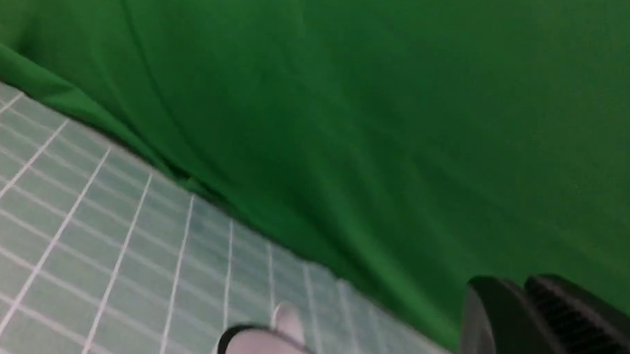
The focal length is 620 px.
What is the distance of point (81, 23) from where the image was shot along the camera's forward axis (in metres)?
0.606

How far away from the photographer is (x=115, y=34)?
615 mm

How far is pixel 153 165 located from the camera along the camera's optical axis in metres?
0.699

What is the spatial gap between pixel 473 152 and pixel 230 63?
271 millimetres

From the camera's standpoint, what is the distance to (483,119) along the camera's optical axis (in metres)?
0.652

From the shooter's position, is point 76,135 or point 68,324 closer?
point 68,324

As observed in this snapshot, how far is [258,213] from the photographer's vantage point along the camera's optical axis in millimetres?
681

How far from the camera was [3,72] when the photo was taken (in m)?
0.595

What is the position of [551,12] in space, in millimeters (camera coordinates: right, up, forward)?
(215, 151, 585)

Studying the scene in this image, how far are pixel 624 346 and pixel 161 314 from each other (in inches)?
16.39

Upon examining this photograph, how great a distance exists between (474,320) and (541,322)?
0.048ft

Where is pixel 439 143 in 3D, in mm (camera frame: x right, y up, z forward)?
(131, 36, 667)

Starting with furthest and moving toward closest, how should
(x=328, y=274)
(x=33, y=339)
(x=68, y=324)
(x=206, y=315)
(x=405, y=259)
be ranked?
(x=328, y=274) → (x=405, y=259) → (x=206, y=315) → (x=68, y=324) → (x=33, y=339)

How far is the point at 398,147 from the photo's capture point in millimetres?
671

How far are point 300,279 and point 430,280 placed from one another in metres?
0.147

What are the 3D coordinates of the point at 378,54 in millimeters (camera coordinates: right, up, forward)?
(63, 124, 632)

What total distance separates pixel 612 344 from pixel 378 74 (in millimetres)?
560

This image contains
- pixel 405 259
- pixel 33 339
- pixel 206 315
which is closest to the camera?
pixel 33 339

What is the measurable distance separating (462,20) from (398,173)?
0.172 m

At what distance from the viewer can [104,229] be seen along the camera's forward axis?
1.695 feet

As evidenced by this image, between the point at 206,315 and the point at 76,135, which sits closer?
the point at 206,315

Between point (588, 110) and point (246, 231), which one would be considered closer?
point (588, 110)

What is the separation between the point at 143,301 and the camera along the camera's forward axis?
46.9cm
